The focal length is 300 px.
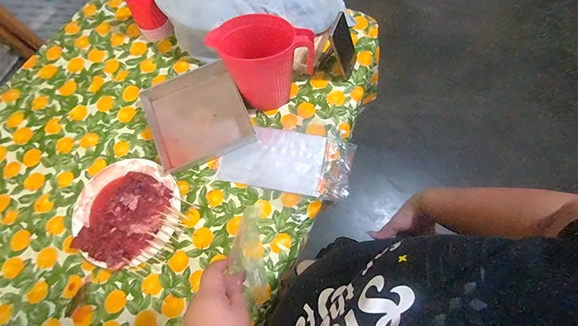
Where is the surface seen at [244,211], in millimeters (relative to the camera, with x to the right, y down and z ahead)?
(-105, 115, 706)

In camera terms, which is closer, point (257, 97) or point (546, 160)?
point (257, 97)

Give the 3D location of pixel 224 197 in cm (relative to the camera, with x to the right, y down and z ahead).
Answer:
(-15.5, 8.4, 72.1)

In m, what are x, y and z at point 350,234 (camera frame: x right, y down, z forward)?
(0.272, 0.317, 1.330)

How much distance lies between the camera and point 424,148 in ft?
4.67

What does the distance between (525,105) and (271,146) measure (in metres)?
0.96

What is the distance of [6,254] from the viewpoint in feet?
2.27

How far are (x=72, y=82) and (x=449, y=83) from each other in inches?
53.41

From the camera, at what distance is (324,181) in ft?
2.37

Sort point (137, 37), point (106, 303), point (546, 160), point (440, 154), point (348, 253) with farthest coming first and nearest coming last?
point (440, 154), point (546, 160), point (137, 37), point (106, 303), point (348, 253)

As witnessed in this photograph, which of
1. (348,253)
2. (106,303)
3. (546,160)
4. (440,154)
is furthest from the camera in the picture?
(440,154)

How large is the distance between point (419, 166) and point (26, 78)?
1.50m

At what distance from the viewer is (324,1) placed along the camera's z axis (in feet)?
2.60

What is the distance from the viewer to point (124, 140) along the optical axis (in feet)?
2.54

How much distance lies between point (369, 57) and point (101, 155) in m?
0.76

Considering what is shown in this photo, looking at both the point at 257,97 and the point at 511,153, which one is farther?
the point at 511,153

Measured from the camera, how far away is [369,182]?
1.40 metres

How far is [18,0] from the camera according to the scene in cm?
101.5

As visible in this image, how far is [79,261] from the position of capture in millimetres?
684

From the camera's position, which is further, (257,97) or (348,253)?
(257,97)

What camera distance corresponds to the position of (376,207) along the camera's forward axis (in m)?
1.38

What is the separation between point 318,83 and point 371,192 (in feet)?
2.47

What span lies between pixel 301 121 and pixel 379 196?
77.5cm
